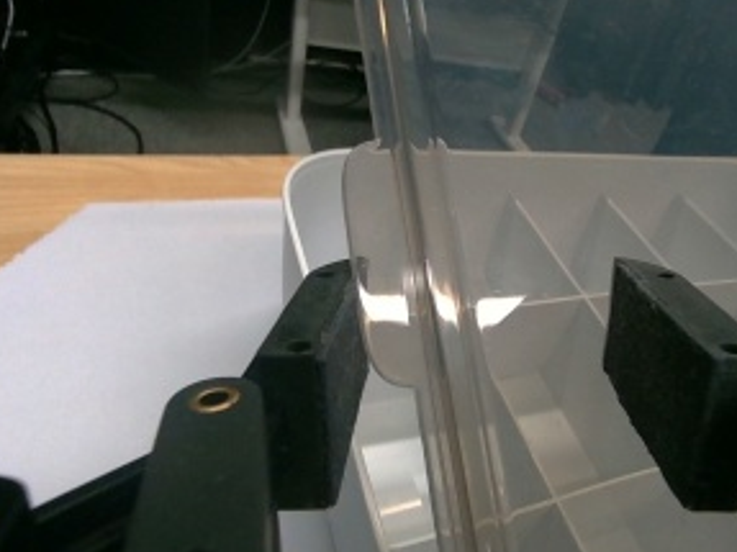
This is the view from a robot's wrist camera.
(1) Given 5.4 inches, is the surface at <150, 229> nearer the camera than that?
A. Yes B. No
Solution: B
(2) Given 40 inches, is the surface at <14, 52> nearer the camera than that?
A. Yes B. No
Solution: B
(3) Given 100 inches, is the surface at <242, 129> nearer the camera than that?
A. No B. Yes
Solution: B
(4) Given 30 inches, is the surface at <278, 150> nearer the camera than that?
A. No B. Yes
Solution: A
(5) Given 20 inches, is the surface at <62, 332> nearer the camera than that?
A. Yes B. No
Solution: A
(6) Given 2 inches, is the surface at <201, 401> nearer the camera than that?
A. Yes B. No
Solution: B
